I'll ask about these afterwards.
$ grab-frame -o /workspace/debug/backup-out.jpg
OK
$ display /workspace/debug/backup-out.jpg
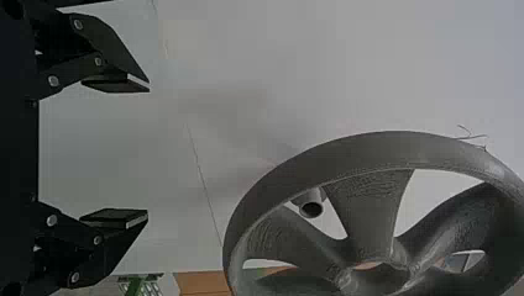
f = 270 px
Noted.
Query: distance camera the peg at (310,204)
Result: 420 millimeters.
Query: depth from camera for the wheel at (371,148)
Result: 186 millimeters.
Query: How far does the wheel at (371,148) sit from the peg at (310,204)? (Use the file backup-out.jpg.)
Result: 249 millimeters.
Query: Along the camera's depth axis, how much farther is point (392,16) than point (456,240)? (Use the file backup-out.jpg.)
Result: 115 millimeters.
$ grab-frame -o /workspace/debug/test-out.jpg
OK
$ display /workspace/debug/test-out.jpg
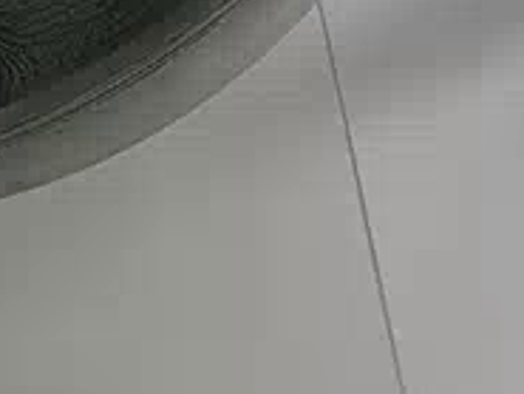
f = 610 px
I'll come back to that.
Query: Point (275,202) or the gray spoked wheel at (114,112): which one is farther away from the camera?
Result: Point (275,202).
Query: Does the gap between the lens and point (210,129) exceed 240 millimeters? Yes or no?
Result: Yes.
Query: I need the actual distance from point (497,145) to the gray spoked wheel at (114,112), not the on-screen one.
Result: 331 millimeters.
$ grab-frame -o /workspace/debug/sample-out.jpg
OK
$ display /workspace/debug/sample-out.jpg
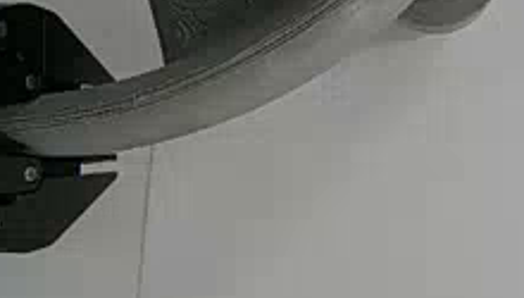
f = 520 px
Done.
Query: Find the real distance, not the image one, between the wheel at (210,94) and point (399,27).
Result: 273 millimeters.
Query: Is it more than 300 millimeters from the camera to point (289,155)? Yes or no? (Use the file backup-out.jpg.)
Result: Yes.
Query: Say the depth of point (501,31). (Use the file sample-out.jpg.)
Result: 334 millimeters.
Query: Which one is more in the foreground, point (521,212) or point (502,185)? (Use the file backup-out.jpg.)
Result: Point (502,185).
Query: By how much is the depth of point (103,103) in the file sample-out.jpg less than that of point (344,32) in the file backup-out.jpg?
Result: 272 millimeters.
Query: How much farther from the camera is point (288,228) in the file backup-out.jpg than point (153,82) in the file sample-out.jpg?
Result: 146 millimeters.
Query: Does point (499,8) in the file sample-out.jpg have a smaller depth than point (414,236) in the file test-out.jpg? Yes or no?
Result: Yes.
